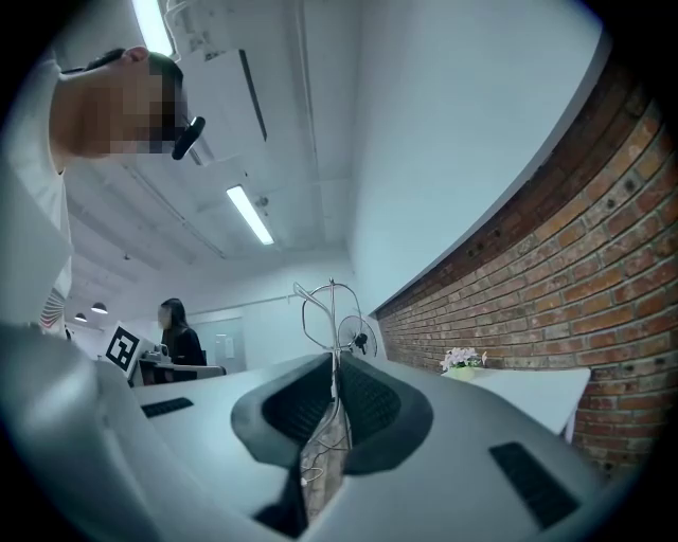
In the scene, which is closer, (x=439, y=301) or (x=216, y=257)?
(x=439, y=301)

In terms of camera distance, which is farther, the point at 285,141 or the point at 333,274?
the point at 333,274

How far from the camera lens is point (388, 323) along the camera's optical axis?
224.3cm

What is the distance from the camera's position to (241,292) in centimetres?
328.9

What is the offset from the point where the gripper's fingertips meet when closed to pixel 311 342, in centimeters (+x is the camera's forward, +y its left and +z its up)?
(278.8, 48.7, -128.0)

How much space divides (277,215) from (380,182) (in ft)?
6.39

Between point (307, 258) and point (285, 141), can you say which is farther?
point (307, 258)

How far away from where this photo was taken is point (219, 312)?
3.18 metres

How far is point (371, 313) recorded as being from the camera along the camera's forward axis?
8.811 ft

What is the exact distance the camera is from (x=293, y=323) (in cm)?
305.4

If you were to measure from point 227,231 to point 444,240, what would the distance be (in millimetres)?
3373

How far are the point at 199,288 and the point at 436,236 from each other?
481.0 cm

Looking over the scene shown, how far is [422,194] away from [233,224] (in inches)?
118.62

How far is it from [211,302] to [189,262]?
1302mm

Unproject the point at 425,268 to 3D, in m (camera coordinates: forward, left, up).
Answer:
(0.944, -0.556, 0.028)

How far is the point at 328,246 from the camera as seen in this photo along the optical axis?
3651mm

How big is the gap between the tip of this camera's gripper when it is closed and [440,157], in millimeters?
887

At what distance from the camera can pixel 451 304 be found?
2.947 ft

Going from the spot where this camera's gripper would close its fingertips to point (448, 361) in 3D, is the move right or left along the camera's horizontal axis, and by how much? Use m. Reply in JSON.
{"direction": "right", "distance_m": 0.575}

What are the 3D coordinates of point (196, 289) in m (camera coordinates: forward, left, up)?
(3.308, 3.618, -0.430)

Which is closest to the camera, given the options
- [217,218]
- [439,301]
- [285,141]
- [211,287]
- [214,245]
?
[439,301]

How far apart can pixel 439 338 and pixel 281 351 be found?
9.227 feet

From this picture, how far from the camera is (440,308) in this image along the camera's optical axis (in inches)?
40.42

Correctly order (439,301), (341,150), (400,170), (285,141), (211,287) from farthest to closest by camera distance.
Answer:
(211,287), (341,150), (285,141), (439,301), (400,170)

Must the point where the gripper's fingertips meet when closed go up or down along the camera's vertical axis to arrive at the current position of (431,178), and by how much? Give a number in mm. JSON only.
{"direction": "up", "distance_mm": 532}

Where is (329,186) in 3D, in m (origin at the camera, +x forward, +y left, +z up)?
(2.219, 0.118, 1.284)

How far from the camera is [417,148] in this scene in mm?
687
